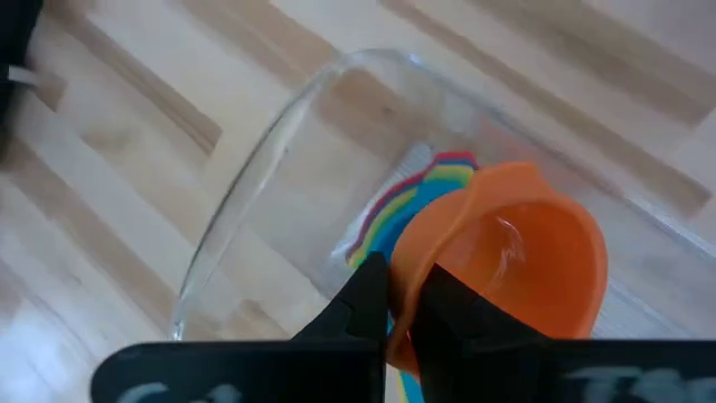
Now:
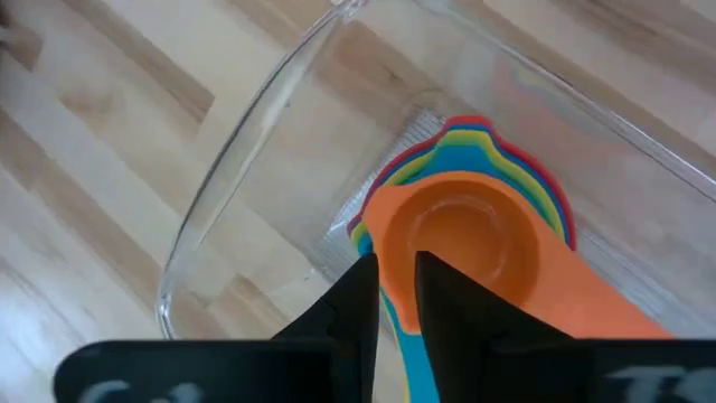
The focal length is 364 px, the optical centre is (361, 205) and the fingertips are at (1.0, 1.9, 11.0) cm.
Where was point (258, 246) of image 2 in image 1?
[265, 271]
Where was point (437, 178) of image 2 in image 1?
[424, 210]
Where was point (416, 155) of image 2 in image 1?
[408, 186]
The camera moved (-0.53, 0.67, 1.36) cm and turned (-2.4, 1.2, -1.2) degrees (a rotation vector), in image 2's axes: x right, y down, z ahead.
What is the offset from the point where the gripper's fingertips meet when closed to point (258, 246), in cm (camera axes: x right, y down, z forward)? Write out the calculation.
Match in image 1: (265, 271)
Lens distortion: small
Corrected for the turn = (265, 271) rotated by (2.4, -1.2, 1.2) degrees = (256, 254)
Shift in y = 254 − 246 = 8 px, too small to triangulate
Depth by eye ≈ 23.9 cm
Right of the camera = (x − centre x) × depth ÷ focal length = (258 − 361) × 23.9 ÷ 364 = -6.8 cm
Down from the camera = (y − centre y) × depth ÷ focal length = (246 − 205) × 23.9 ÷ 364 = 2.7 cm
From the fingertips = (right, down, depth) − fingertips = (-6.8, 2.7, 23.9) − (1.0, 1.9, 11.0) = (-7.8, 0.8, 12.9) cm
Is that point where the fingertips would close? no
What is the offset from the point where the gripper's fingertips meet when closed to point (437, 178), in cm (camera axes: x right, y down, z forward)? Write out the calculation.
Match in image 1: (424, 210)
Lens distortion: small
Corrected for the turn = (424, 210) rotated by (2.4, -1.2, 1.2) degrees = (416, 196)
Shift in x = 416 − 437 = -21 px
Pixels from centre = 416 − 361 = 55 px
Depth = (focal length × move right − pixels from centre × move ahead) ÷ shift = (364 × (-0.53) − 55 × 1.36) ÷ (-21) = (-192.92 − 74.8) ÷ (-21) = -267.72 ÷ (-21) = 12.7 cm
Right of the camera = (x − centre x) × depth ÷ focal length = (437 − 361) × 12.7 ÷ 364 = 2.7 cm
Down from the camera = (y − centre y) × depth ÷ focal length = (178 − 205) × 12.7 ÷ 364 = -0.9 cm
From the fingertips = (right, down, depth) − fingertips = (2.7, -0.9, 12.7) − (1.0, 1.9, 11.0) = (1.7, -2.8, 1.7) cm
Is that point where the fingertips would close? no
